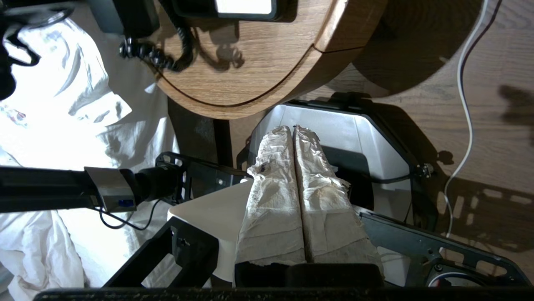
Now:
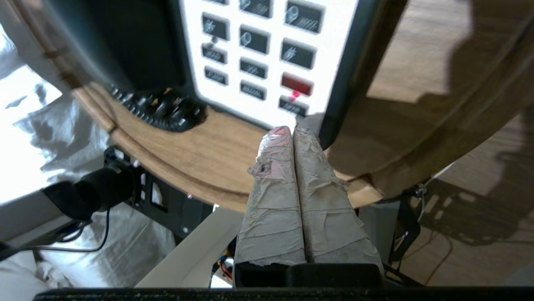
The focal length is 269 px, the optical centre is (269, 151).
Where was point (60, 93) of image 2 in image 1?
[130, 110]
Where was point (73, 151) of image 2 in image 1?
[132, 164]
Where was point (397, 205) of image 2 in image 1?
[409, 186]
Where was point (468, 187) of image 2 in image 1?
[490, 182]
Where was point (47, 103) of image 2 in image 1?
[121, 117]
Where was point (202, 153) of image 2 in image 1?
[222, 79]
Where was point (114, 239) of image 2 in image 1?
hidden
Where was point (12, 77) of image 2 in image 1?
[100, 99]
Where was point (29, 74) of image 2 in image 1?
[113, 96]
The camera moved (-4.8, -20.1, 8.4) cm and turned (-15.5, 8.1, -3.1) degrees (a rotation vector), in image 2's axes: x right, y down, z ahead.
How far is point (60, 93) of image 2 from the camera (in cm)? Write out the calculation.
In image 1: (130, 110)
Lens distortion: small
With the camera's turn undone = (130, 110) rotated by (15.5, -8.1, 3.1) degrees = (66, 12)
Shift in y = 12 - 93 = -81 px
Pixels from centre = 12 - 151 = -139 px
Depth = (focal length * move down - pixels from centre * move ahead) / shift = (269 * (-20.1) - (-139) * 8.4) / (-81) = (-5406.9 - (-1167.6)) / (-81) = -4239.3 / (-81) = 52.3 cm
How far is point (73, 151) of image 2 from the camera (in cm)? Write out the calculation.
In image 1: (132, 164)
Lens distortion: small
With the camera's turn undone = (132, 164) rotated by (15.5, -8.1, 3.1) degrees = (76, 78)
Shift in y = 78 - 151 = -73 px
Pixels from centre = 78 - 151 = -73 px
Depth = (focal length * move down - pixels from centre * move ahead) / shift = (269 * (-20.1) - (-73) * 8.4) / (-73) = (-5406.9 - (-613.2)) / (-73) = -4793.7 / (-73) = 65.7 cm
